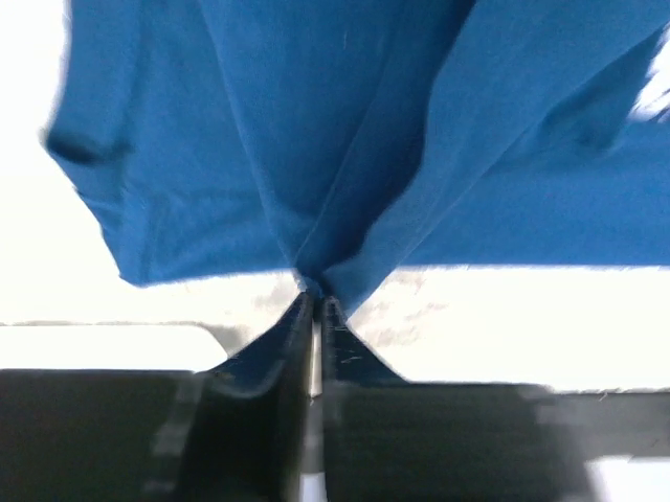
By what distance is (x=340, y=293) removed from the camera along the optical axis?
177mm

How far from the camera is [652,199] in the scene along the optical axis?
0.219 metres

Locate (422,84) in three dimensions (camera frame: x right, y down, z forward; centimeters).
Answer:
(3.6, -6.9, 16.5)

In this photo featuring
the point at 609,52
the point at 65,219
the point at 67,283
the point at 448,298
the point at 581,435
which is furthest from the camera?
the point at 581,435

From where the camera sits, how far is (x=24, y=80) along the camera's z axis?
157 mm

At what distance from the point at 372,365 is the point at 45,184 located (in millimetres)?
180

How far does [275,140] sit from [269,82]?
24mm

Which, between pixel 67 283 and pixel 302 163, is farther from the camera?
pixel 67 283

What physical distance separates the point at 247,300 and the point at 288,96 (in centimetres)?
12.4

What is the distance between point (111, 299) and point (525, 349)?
11.08 inches

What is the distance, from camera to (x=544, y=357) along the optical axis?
311 millimetres

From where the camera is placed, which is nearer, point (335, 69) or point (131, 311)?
point (335, 69)

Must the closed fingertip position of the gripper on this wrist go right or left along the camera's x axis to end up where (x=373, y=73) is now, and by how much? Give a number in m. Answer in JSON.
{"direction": "right", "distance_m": 0.022}

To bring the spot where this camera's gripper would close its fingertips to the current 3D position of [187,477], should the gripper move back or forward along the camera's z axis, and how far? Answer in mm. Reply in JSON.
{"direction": "back", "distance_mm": 116}

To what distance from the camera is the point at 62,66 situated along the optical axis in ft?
0.509

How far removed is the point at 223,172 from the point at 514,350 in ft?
0.800

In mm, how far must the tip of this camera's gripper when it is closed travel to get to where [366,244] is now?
56

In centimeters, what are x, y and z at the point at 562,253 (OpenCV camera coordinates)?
(13.1, 0.0, 23.3)

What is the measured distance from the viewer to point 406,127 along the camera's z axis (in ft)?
0.573

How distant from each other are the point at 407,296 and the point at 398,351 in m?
0.055

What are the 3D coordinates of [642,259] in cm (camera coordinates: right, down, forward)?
(18.7, 0.4, 24.6)

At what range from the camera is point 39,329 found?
23.6cm

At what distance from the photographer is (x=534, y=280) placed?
0.256m

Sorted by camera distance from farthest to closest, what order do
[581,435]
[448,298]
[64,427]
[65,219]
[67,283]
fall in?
[581,435] > [448,298] > [67,283] > [65,219] > [64,427]

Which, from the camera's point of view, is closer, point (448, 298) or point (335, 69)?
point (335, 69)

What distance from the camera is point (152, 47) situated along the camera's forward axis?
15.1 cm

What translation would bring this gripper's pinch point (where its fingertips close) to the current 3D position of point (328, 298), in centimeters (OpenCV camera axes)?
(0.4, -0.3, -1.2)
